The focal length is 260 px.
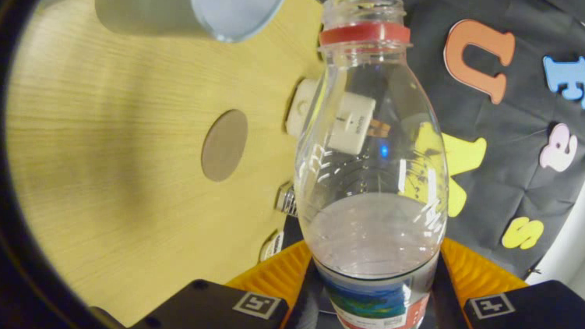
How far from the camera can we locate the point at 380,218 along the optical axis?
0.280 feet

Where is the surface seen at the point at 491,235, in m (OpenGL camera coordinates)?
(0.827, -0.395, -0.830)

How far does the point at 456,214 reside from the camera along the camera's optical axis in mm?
832

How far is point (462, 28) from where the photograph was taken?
0.64m

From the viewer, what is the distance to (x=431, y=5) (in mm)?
633

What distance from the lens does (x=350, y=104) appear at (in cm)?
8.2

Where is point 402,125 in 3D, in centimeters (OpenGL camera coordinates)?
(3.6, 1.5, -7.8)

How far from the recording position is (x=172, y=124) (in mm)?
259

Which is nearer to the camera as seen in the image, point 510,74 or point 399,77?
point 399,77

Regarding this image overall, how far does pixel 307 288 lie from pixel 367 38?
0.12m

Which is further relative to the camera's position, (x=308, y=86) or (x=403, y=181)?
(x=308, y=86)

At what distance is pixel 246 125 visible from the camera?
16.39 inches

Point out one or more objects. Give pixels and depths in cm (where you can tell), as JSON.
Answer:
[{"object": "wooden table", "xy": [105, 159]}, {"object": "round brown coaster", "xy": [223, 144], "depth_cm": 37.6}, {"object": "clear plastic bottle", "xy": [369, 159]}]

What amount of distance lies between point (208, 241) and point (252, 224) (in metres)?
0.20

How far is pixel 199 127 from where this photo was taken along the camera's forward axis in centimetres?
30.9

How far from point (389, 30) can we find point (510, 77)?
101.4 cm

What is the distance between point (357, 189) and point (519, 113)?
3.449 feet
